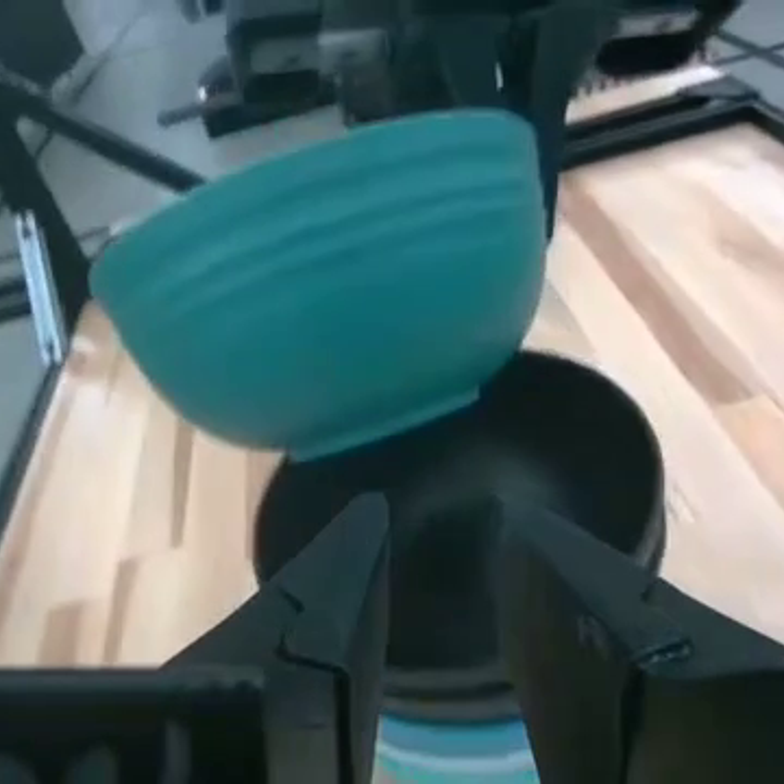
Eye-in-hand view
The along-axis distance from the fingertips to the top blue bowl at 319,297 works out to 2.7 inches.
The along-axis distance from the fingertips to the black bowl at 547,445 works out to 5.6 inches.
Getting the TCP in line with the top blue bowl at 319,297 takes 0.9 inches to the left and 0.7 inches up.
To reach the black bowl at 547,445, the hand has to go right.
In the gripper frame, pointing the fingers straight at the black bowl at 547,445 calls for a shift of 2.2 inches to the right and 2.1 inches down.
